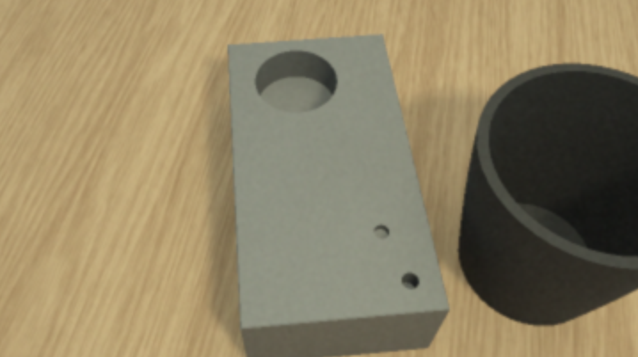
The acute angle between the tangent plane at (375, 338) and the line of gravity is 0 degrees.
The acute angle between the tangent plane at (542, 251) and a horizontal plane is 86 degrees.
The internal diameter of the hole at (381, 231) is 0.006 m.
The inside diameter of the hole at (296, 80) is 0.036 m.
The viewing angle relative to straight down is 33 degrees.
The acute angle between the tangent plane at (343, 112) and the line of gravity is 90 degrees.
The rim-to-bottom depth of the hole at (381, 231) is 0.003 m.
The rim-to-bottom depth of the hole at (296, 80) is 0.018 m.
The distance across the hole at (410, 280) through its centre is 0.006 m.
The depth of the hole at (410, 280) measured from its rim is 0.009 m.
